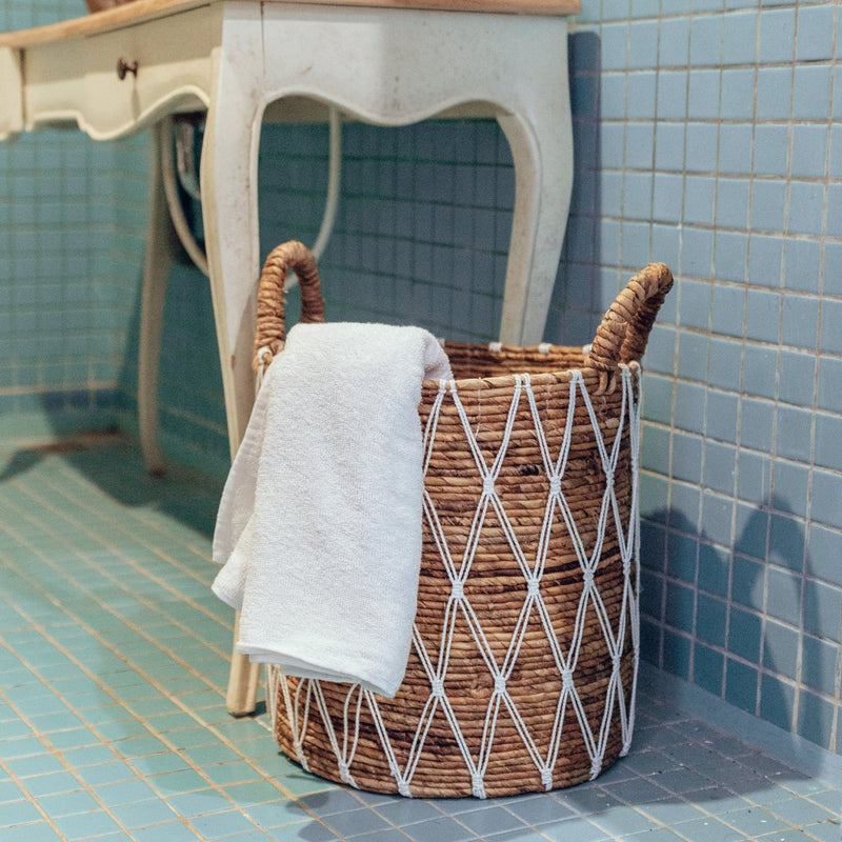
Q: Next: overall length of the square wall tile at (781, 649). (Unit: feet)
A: 0.2 ft
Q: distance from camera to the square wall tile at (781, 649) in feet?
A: 6.3 ft
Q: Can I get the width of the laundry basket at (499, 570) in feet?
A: 1.3 ft
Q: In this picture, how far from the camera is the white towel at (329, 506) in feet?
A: 5.7 ft
